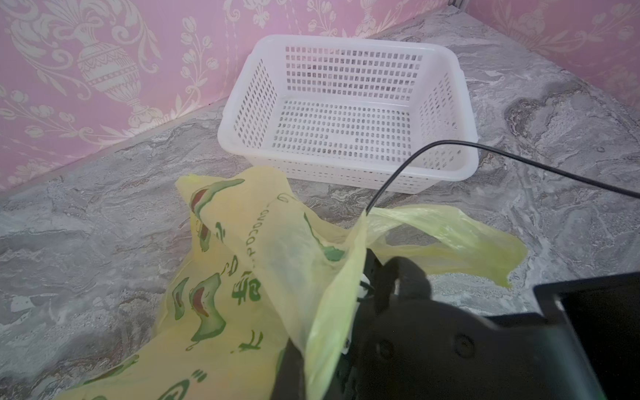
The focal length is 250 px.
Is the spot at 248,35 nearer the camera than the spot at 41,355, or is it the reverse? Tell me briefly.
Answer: The spot at 41,355 is closer to the camera.
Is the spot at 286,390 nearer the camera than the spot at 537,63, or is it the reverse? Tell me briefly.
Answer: The spot at 286,390 is closer to the camera.
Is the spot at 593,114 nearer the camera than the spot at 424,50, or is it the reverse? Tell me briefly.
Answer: The spot at 424,50 is closer to the camera.
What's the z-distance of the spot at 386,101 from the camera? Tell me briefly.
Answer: Estimated at 50.0 centimeters.
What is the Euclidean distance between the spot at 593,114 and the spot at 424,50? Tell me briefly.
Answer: Somewhere around 36.7 centimeters.
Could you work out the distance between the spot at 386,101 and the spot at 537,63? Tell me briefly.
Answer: Roughly 38.1 centimeters.
